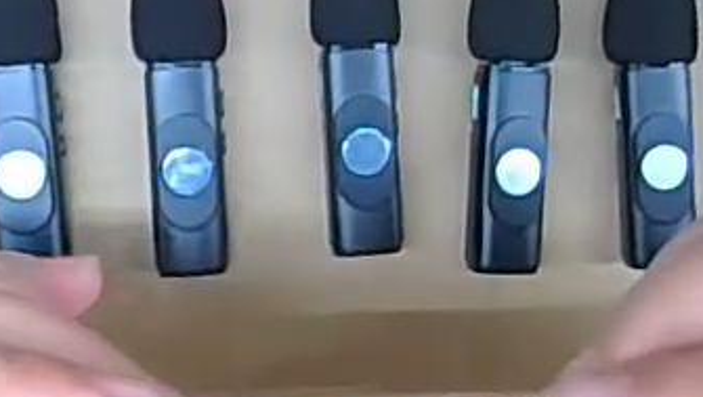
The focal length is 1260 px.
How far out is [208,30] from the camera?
0.863 feet

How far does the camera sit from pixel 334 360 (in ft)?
0.91

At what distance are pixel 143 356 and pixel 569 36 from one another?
11.8 cm

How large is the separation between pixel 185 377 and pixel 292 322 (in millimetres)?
26

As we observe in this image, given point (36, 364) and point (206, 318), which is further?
point (206, 318)

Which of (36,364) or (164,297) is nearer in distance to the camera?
(36,364)

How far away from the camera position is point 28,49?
259 mm

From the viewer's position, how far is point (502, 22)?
0.27 meters

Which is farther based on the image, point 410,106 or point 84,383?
point 410,106

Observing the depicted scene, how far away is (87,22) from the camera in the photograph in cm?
27.1

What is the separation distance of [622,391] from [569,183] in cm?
11.8

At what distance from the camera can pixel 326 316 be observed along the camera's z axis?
0.912 feet

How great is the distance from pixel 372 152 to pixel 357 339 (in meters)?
0.04

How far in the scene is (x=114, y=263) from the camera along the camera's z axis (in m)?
0.28

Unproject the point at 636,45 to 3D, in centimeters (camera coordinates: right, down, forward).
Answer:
(6.2, -3.3, 27.3)

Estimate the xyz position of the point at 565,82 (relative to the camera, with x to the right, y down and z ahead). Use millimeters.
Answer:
(48, -26, 283)

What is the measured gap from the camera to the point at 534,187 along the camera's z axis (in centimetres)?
26.9

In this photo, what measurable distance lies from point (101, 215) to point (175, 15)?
0.05m

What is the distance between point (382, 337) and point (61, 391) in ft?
0.41

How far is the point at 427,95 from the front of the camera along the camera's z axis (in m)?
0.28

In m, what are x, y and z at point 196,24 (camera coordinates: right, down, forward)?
(-0.033, -0.037, 0.262)
